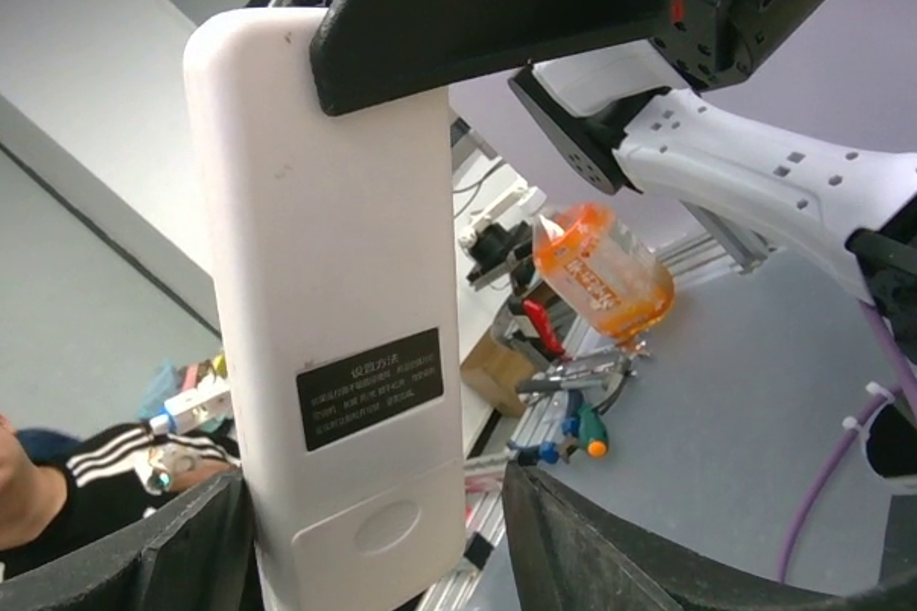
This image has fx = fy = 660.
- hand lined up w/ the black printed label located at x=364, y=388 to within 4 cm? Answer yes or no.
- yes
